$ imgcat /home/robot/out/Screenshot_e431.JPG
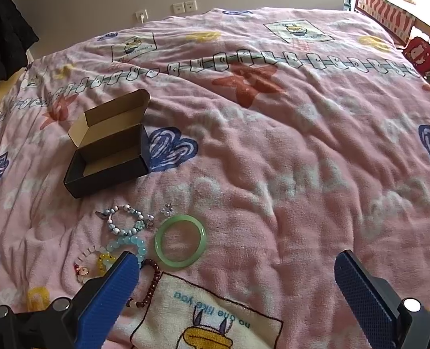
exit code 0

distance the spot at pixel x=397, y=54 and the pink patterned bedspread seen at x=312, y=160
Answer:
590 mm.
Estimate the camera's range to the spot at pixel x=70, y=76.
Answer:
716 mm.
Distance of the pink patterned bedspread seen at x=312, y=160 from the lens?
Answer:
363 mm.
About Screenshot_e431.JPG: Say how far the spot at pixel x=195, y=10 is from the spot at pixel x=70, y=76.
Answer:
1258 mm.
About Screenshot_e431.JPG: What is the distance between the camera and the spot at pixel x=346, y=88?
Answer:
455 mm.
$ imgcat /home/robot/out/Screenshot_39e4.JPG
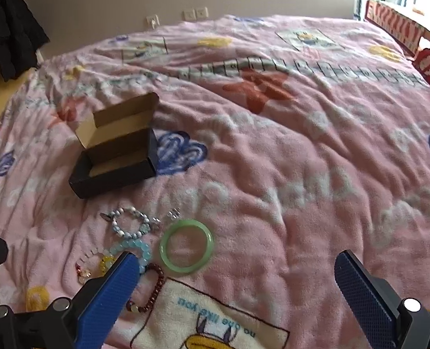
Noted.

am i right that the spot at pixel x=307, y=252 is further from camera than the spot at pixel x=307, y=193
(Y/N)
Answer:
N.
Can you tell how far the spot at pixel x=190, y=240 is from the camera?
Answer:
317 mm.
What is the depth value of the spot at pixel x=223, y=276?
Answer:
280 mm.
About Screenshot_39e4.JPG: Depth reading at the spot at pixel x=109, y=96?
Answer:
590 mm.
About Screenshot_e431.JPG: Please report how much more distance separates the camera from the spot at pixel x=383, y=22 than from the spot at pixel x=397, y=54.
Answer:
616 mm.
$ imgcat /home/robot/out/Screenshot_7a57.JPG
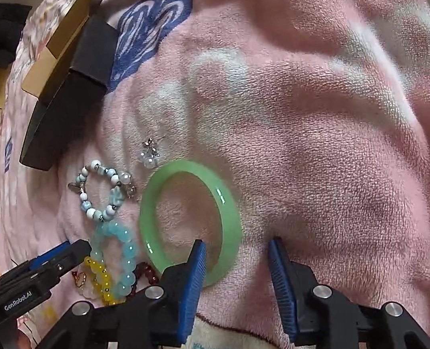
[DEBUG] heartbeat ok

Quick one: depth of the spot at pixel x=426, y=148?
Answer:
74 mm.
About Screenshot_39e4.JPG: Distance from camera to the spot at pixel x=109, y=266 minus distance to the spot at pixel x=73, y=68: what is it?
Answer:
-522 mm.
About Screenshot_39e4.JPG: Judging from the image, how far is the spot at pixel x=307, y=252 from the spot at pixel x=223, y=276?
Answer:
110 mm.
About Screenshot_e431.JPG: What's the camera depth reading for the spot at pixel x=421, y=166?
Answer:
318 mm.
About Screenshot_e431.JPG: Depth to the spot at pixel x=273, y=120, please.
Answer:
437 mm.
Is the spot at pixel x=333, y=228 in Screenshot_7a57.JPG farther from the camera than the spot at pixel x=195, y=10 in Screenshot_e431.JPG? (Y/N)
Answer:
N.
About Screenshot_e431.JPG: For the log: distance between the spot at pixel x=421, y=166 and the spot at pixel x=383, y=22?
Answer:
1577 mm.
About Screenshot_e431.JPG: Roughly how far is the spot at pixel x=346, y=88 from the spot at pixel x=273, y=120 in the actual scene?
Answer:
197 mm.
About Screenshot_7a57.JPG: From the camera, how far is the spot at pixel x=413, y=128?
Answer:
77 mm.
